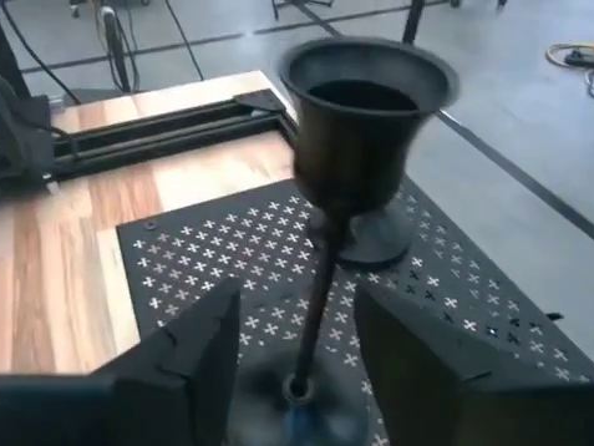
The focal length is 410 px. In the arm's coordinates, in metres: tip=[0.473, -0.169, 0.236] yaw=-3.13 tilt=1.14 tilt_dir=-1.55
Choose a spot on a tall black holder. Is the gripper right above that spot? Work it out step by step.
Tall black holder: pixel (283, 415)
Spot straight below the gripper: (284, 436)
Error right in the image ≈ -0.001 m
Error up in the image ≈ 0.010 m
Image right, in the arm's axes = (cos(yaw), sin(yaw)) = (cos(-3.13), sin(-3.13)) = (-1.000, -0.012)
Image up, in the arm's axes = (-sin(yaw), cos(yaw)) = (0.012, -1.000)
Move = error right × image right + error up × image up = -0.001 × (-1.000, -0.012) + 0.010 × (0.012, -1.000) = (0.001, -0.010) m
New position = tip + move = (0.473, -0.169) + (0.001, -0.010) = (0.474, -0.179) m
Length of the move = √(0.001² + (-0.010)²) = 0.010 m
Lined up (within 0.02 m)? 0.010 < 0.02, so yes
